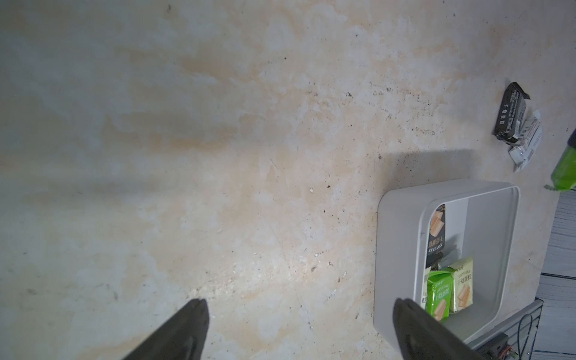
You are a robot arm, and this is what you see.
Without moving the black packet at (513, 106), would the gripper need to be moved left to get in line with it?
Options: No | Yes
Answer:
No
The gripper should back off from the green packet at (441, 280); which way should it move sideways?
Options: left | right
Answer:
left
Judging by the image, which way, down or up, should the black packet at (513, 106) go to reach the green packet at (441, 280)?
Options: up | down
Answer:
down
